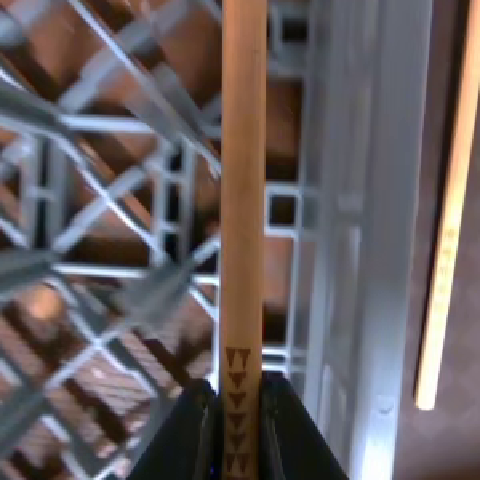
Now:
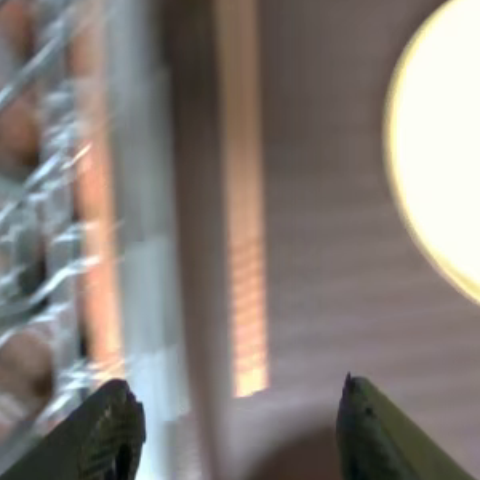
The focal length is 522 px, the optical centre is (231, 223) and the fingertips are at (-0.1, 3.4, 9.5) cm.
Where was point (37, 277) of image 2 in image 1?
[207, 227]
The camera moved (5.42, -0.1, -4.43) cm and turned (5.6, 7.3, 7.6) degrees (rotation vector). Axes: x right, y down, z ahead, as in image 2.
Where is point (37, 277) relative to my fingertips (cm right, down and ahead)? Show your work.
Same point in image 1: (207, 227)
Lens distortion: small
Corrected for the turn = (207, 227) rotated by (-5.6, -7.3, -7.6) degrees = (144, 286)
Parallax in x = 144 - 37 = 107 px
Pixels from centre = 144 - 231 = -87 px
Depth = (focal length * move right - pixels from centre * move ahead) / parallax = (522 * 5.42 - (-87) * (-4.43)) / 107 = (2829.24 - 385.41) / 107 = 2443.83 / 107 = 22.8 cm
Right of the camera = (x - centre x) * depth / focal length = (37 - 231) * 22.8 / 522 = -8.5 cm
Down from the camera = (y - centre y) * depth / focal length = (277 - 223) * 22.8 / 522 = 2.4 cm
Offset = (right, down, depth) - fingertips = (-8.5, 2.4, 22.8) - (-0.1, 3.4, 9.5) = (-8.4, -1.0, 13.3) cm
Between the fingers? no
